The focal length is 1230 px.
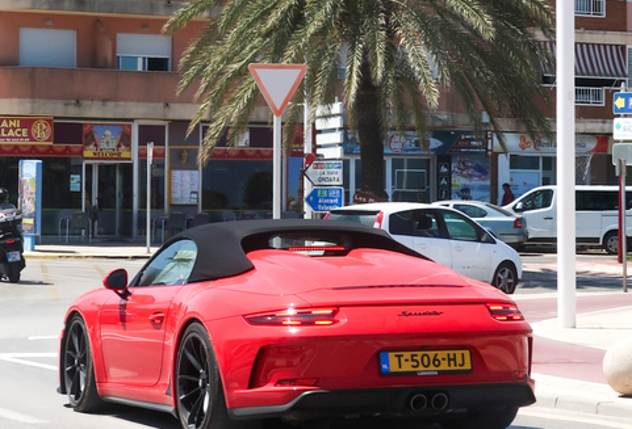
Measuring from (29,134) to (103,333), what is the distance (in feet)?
103

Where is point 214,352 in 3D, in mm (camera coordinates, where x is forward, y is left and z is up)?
(6619, 546, -745)

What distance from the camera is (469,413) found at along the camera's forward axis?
24.4 ft

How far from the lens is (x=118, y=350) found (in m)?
7.94

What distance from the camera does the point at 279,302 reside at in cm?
653

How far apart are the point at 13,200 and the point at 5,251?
61.5ft

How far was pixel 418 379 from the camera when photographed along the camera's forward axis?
652 cm

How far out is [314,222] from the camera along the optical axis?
7.92 metres

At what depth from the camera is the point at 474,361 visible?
669 centimetres

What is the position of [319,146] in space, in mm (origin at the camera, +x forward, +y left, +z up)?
(22137, -71, 1231)

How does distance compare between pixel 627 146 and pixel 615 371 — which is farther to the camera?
pixel 627 146

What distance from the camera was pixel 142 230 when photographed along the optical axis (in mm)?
40021

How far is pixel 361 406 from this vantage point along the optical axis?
6404 millimetres

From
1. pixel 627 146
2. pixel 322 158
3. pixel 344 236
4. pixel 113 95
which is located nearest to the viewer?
pixel 344 236

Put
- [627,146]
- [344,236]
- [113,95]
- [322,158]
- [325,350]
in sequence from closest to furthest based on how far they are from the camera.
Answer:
[325,350] → [344,236] → [627,146] → [322,158] → [113,95]

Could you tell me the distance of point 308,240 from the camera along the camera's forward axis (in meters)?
7.97

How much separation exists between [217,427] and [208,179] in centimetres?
3395

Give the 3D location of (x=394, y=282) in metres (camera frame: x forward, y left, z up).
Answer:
(6.85, -0.44, -0.38)

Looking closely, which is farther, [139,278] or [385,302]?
[139,278]

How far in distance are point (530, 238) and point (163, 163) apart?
12.4 meters

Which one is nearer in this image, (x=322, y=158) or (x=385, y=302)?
(x=385, y=302)

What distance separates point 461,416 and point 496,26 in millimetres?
17588

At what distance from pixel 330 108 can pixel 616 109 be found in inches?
221
